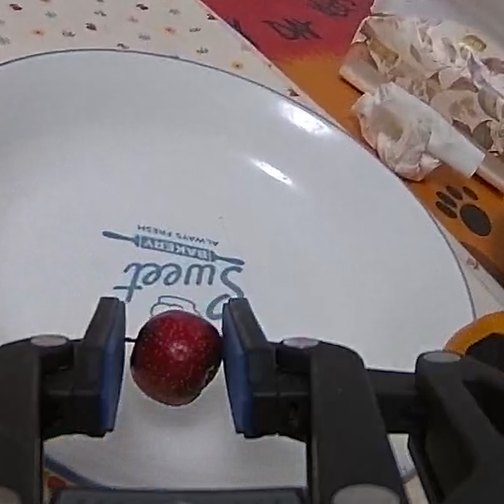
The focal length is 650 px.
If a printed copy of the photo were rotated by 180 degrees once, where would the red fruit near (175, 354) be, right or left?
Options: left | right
right
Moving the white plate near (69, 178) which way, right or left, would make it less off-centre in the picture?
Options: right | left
right
